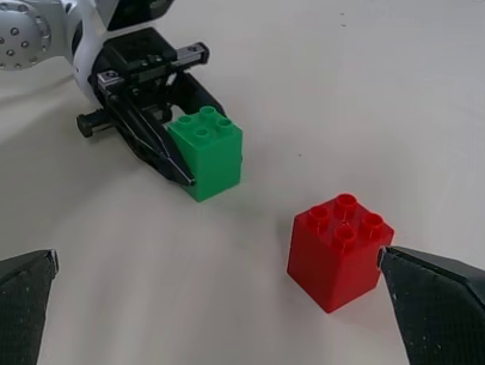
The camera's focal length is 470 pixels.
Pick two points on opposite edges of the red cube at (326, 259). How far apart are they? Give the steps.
Physical size ≈ 4.9 cm
Opposite edges: (300, 286), (373, 213)
Size in the image = √((373 − 300)² + (286 − 213)²) = 103 px
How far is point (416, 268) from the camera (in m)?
0.09
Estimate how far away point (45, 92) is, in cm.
37.5
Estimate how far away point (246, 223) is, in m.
0.26
